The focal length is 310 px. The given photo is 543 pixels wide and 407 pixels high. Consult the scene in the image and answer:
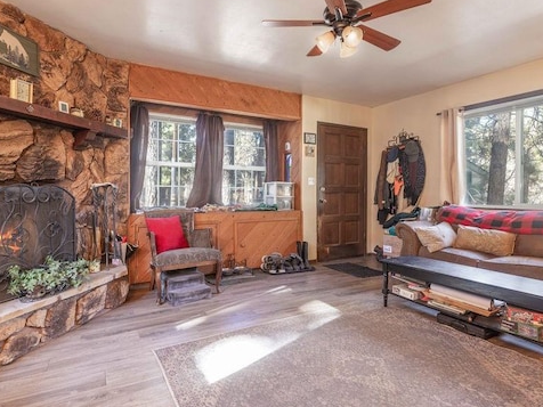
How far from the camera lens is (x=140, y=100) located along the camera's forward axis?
12.0 feet

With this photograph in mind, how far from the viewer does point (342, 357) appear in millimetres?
2100

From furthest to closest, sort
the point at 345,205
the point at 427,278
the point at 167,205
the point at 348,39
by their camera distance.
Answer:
the point at 345,205, the point at 167,205, the point at 427,278, the point at 348,39

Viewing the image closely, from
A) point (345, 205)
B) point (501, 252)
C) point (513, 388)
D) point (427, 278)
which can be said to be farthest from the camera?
point (345, 205)

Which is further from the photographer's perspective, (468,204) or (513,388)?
(468,204)

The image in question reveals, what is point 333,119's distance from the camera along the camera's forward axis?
5102 millimetres

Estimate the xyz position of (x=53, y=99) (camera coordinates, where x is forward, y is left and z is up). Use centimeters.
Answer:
(269, 199, 95)

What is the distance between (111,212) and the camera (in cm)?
330

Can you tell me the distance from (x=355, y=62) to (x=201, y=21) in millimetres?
1806

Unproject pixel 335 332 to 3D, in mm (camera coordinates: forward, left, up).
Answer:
(2464, -502, -1013)

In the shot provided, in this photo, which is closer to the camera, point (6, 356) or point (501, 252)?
point (6, 356)

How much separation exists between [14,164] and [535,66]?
17.5 feet

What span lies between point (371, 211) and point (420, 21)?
11.1ft

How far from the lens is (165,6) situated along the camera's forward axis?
2.39 meters

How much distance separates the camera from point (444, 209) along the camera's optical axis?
4.09 meters

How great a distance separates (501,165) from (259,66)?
327 centimetres

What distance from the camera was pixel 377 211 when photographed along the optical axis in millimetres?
5487

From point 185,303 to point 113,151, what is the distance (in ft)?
6.14

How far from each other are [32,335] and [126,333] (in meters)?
0.61

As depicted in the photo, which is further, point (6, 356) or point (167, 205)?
point (167, 205)

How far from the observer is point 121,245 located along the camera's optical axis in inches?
127

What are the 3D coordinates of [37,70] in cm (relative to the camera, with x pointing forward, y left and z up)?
(255, 203, 116)

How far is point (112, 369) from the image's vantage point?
192 cm
